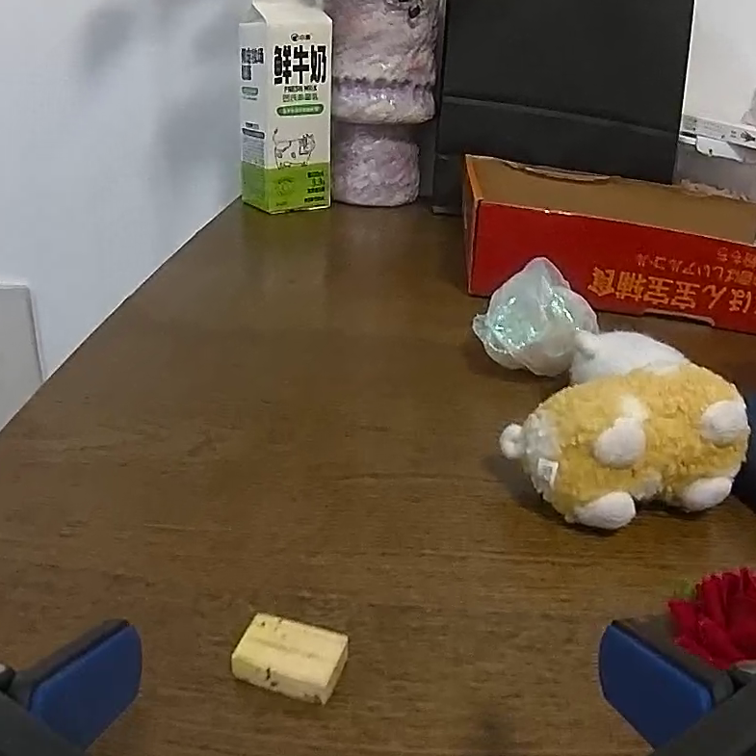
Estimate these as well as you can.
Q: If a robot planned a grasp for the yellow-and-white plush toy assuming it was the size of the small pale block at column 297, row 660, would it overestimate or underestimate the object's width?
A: underestimate
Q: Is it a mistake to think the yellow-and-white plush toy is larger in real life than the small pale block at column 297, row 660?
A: no
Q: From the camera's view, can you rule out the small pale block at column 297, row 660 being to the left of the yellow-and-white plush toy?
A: no
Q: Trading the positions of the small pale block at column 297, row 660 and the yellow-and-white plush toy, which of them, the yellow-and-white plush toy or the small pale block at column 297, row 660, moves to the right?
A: the small pale block
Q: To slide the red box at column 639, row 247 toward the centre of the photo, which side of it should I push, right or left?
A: right
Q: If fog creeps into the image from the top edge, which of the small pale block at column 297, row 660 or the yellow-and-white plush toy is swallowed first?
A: the yellow-and-white plush toy
